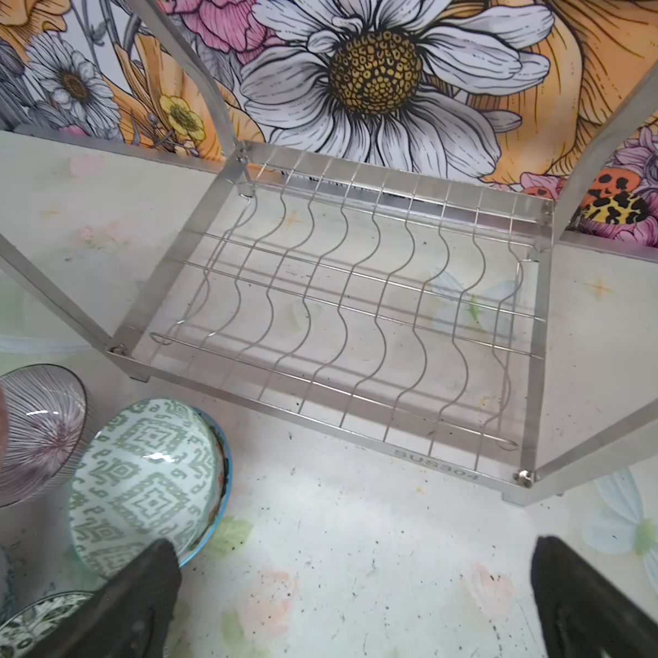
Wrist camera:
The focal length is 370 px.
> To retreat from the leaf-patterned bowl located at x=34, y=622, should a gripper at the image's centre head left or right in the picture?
right
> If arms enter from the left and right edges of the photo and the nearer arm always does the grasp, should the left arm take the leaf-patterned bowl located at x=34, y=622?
yes
